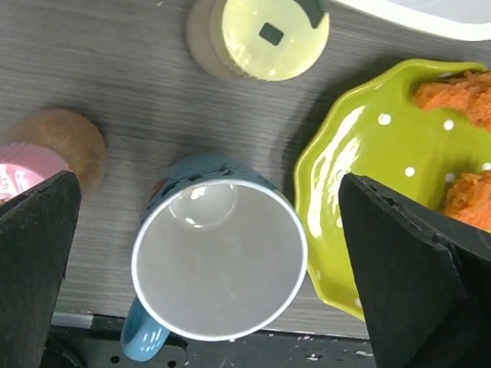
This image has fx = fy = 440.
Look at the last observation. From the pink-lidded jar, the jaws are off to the right as seen in the photo.
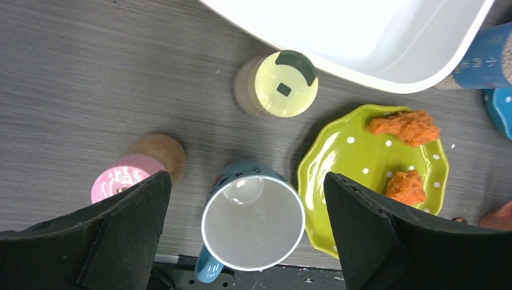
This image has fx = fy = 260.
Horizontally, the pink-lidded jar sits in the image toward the left.
